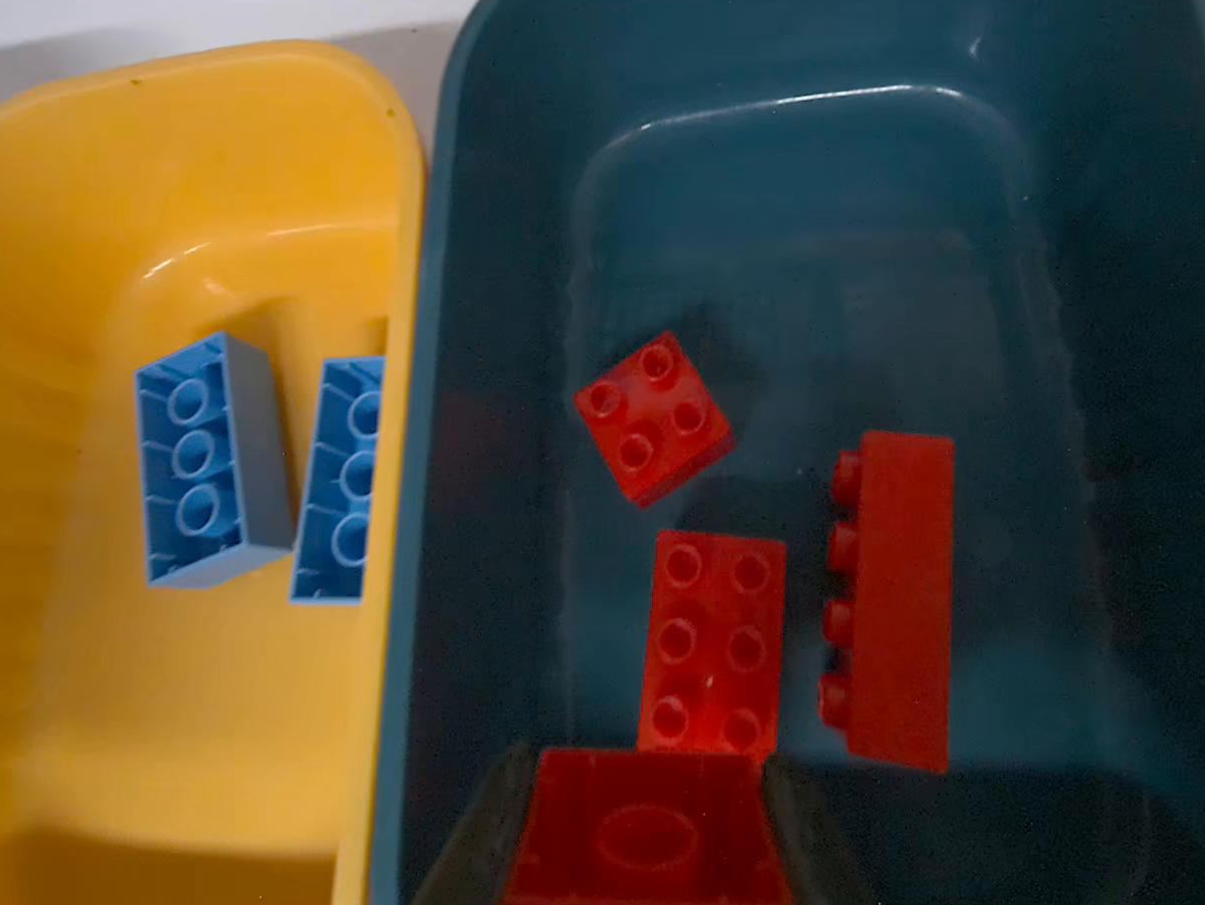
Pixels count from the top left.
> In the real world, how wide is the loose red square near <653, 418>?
3 cm
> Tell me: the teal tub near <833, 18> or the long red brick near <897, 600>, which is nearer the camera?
the long red brick
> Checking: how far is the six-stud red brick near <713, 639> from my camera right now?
16 cm
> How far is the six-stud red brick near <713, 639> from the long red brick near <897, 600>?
4 cm
